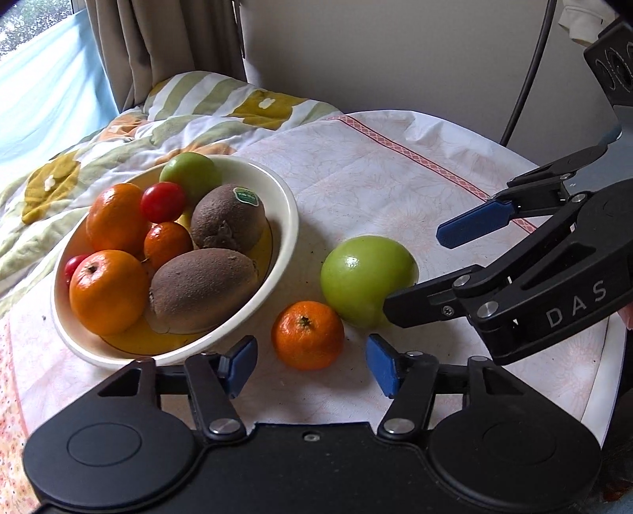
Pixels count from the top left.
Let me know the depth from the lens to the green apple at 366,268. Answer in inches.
The camera is 6 inches from the green apple at 366,268.

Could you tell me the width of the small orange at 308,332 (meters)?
Best guess: 0.04 meters.

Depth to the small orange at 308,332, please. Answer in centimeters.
Maybe 15 centimeters.

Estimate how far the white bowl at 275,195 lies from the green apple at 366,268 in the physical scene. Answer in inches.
They're about 4 inches apart.

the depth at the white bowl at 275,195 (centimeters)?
Its depth is about 21 centimeters.

